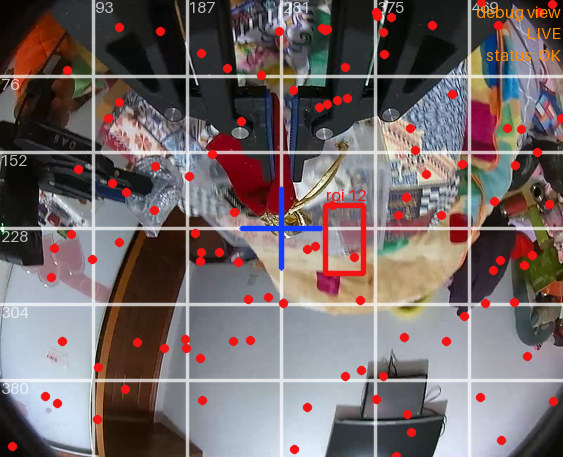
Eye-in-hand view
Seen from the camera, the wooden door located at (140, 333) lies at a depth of 154.6 cm.
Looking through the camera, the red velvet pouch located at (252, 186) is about 14.8 cm away.
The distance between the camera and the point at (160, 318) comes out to 181.5 cm.
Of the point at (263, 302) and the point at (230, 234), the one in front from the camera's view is the point at (230, 234).
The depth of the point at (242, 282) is 193.6 cm.
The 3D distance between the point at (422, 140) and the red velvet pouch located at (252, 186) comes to 20.8 cm.
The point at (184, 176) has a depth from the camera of 35.7 cm.
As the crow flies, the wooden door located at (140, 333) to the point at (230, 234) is 196.2 cm.
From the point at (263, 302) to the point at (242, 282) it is 31.7 cm.
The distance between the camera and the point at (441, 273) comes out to 56.1 cm.
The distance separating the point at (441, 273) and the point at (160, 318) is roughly 227.7 cm.
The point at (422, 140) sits 20.0 cm from the camera.
